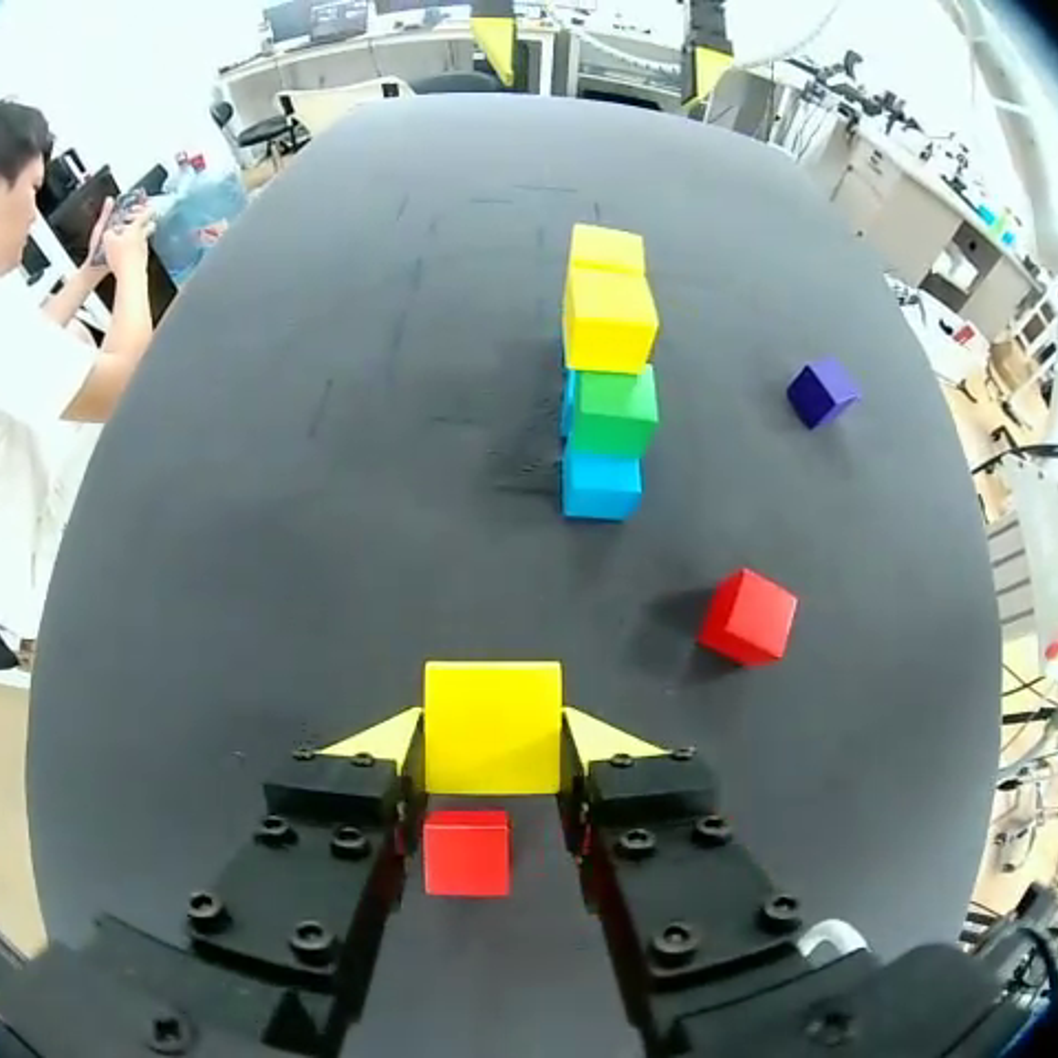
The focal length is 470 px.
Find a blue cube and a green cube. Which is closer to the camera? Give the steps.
Blue cube: at (598, 483), depth ≈ 18.8 cm
Green cube: at (613, 408), depth ≈ 16.5 cm
Depths: 16.5 < 18.8
Closer to the camera: green cube
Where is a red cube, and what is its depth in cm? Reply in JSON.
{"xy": [750, 611], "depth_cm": 16.8}
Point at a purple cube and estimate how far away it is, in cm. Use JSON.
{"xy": [818, 395], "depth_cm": 21.6}
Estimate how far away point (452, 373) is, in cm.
24.5
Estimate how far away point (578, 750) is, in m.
0.084
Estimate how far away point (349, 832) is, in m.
0.061
